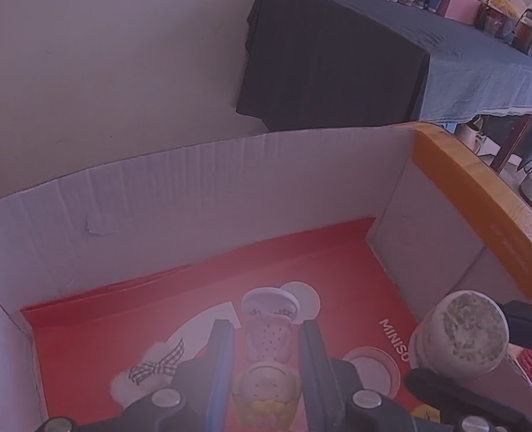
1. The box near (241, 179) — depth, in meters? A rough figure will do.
0.19m
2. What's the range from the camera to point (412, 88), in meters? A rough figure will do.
0.67m
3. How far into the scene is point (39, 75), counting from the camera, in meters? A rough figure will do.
0.87m
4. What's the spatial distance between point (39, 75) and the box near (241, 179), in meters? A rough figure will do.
1.03m
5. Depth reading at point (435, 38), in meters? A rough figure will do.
0.73m
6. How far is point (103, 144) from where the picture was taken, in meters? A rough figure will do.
1.17m
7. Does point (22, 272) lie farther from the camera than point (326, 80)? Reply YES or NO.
NO
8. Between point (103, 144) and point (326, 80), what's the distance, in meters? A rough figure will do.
0.79m
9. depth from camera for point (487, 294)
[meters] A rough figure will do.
0.19m
